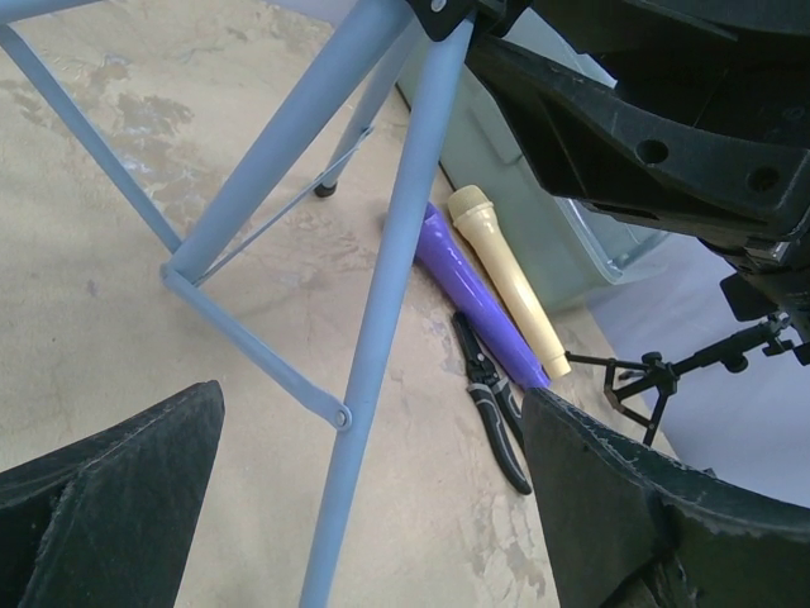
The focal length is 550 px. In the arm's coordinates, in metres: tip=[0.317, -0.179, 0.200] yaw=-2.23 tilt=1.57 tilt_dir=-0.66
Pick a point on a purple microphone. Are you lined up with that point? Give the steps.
Purple microphone: pixel (441, 256)
Where the gripper would land if lowered vertically: (141, 565)
Error right in the picture ≈ 0.181 m
Error up in the picture ≈ 0.306 m
Picture right, in the arm's axes = (cos(yaw), sin(yaw)) = (cos(-2.23), sin(-2.23)) = (-0.612, -0.790)
Picture up, in the arm's axes = (-sin(yaw), cos(yaw)) = (0.790, -0.612)
Move = error right × picture right + error up × picture up = 0.181 × (-0.612, -0.790) + 0.306 × (0.790, -0.612) = (0.131, -0.330) m
Goal = tip + move = (0.317, -0.179) + (0.131, -0.330) = (0.448, -0.509) m
Distance to move = √(0.131² + (-0.330)²) = 0.355 m
Lined up (within 0.02 m)? 0.355 ≥ 0.02, so no
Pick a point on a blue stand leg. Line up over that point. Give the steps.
Blue stand leg: pixel (266, 167)
Where the gripper would land if lowered vertically: (141, 565)
Error right in the picture ≈ -0.033 m, after correcting for the viewing angle (in raw pixels, the point is right of the landing spot)
Error up in the picture ≈ 0.126 m
Picture right, in the arm's axes = (cos(yaw), sin(yaw)) = (cos(-2.23), sin(-2.23)) = (-0.612, -0.790)
Picture up, in the arm's axes = (-sin(yaw), cos(yaw)) = (0.790, -0.612)
Move = error right × picture right + error up × picture up = -0.033 × (-0.612, -0.790) + 0.126 × (0.790, -0.612) = (0.120, -0.051) m
Goal = tip + move = (0.317, -0.179) + (0.120, -0.051) = (0.437, -0.230) m
Distance to move = √(0.120² + (-0.051)²) = 0.130 m
Already lined up (within 0.02 m)? 0.130 ≥ 0.02, so no
